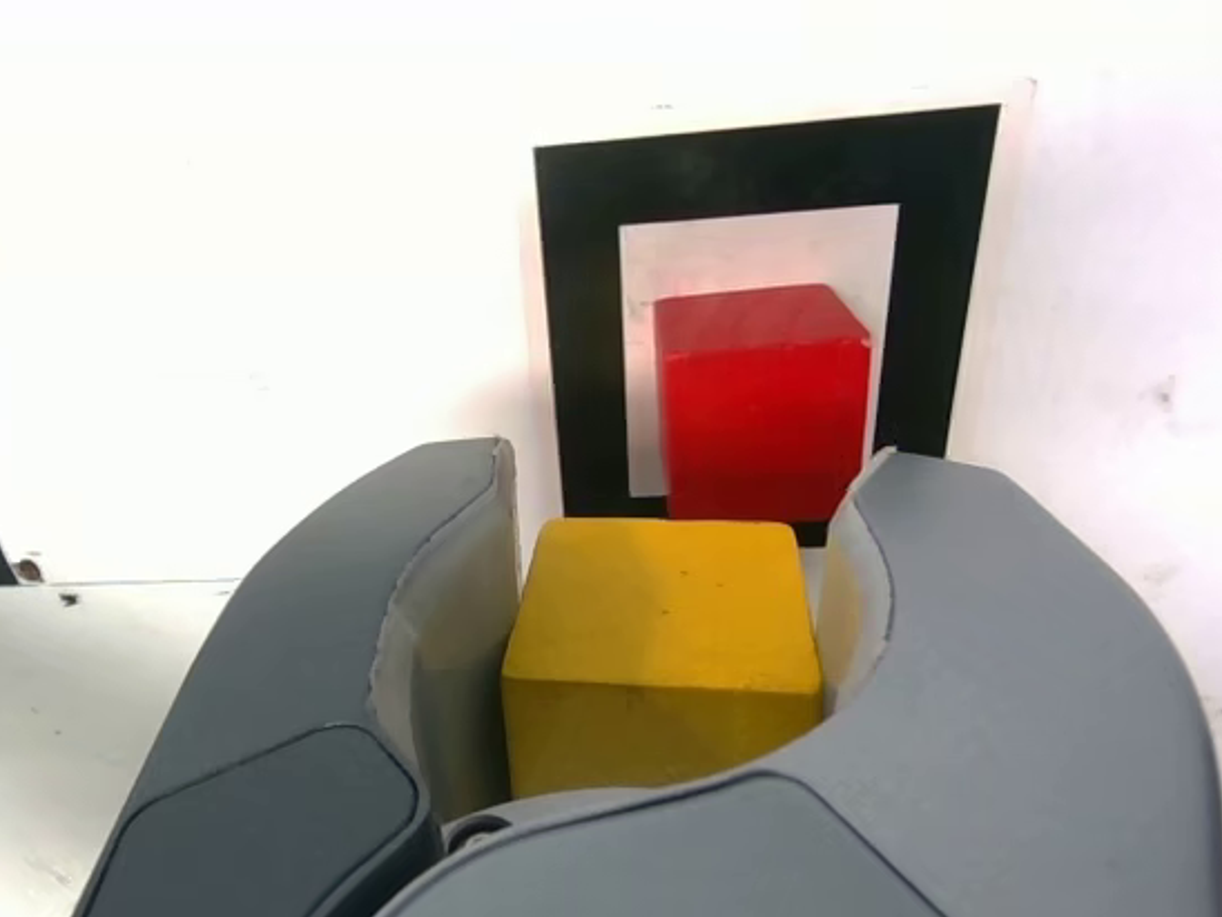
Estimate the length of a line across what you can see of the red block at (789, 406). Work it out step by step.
True size ≈ 4.0 cm
Endpoints: (661, 414), (870, 401)
Size in the image = √((870 - 661)² + (414 - 401)²) = 209 px
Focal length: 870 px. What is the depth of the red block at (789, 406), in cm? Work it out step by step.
Distance = focal length · true size / size in the image = 870 · 4.0 / 209 = 16.7 cm
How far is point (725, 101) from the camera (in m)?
0.183
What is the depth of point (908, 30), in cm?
17.4
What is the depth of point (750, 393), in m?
0.172
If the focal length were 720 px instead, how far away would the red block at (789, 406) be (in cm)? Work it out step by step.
Distance = focal length · true size / size in the image = 720 · 4.0 / 209 = 13.8 cm
